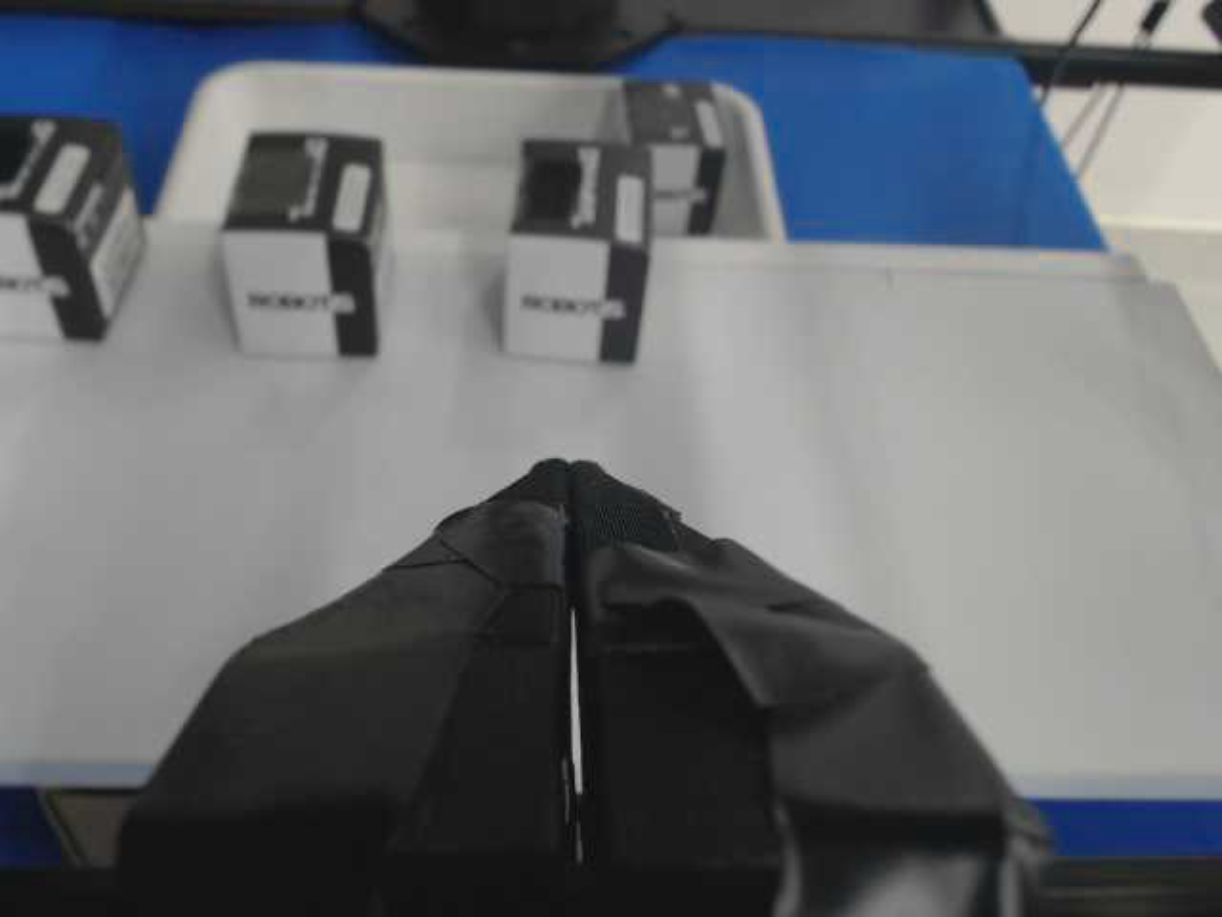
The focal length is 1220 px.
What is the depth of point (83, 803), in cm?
33.6
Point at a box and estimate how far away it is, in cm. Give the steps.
Position in the image: (69, 218)
Edge pixels: (71, 119), (71, 337)
Size in pixels = 337 - 119 = 218 px
Actual size ~ 7.4 cm
Depth = focal length * actual size / size in pixels = 1220 * 7.4 / 218 = 41.4 cm
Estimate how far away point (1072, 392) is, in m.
0.432
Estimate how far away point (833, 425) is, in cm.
41.3
